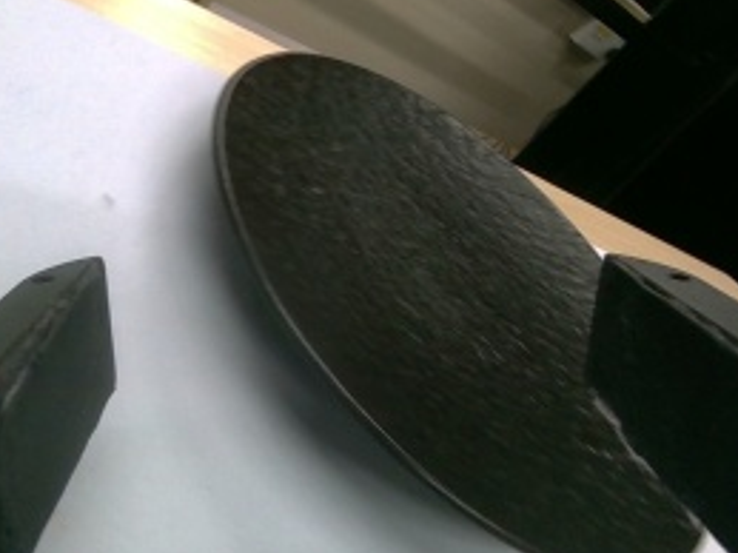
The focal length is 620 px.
Operator: Can you measure the point at (374,297) to the point at (710,29)?
[A] 28.1 inches
[B] 52.7 inches
Robot: [B] 52.7 inches
Operator: In this picture, how far from the camera is the point at (693,249)?
[A] 57.8 inches
[B] 38.8 inches
[C] 86.0 inches
[D] 128.0 inches
Robot: [A] 57.8 inches
Operator: What's the distance to the point at (482,78) from the camera position?
[A] 30.5 inches
[B] 20.6 inches
[C] 45.2 inches
[D] 66.9 inches
Robot: [D] 66.9 inches
Operator: need distance the point at (243,371) to the point at (676,317)
[A] 6.2 inches
[B] 2.6 inches
[C] 4.0 inches
Robot: [C] 4.0 inches
Operator: What's the depth of the point at (676,317) in this frame?
[A] 1.7 inches
[B] 3.3 inches
[C] 6.4 inches
Robot: [B] 3.3 inches
Operator: From the camera, how far is the point at (32,29)?
[A] 7.1 inches
[B] 13.0 inches
[C] 2.1 inches
[D] 3.9 inches
Robot: [A] 7.1 inches
Operator: Distance of the point at (710,29) from the lens?
[A] 156.7 inches
[B] 49.5 inches
[C] 278.6 inches
[D] 88.1 inches
Robot: [B] 49.5 inches
Operator: Can you tell me whether the point at (374,297) or the point at (243,371) is closer to the camera?
[A] the point at (243,371)
[B] the point at (374,297)
Robot: [A] the point at (243,371)
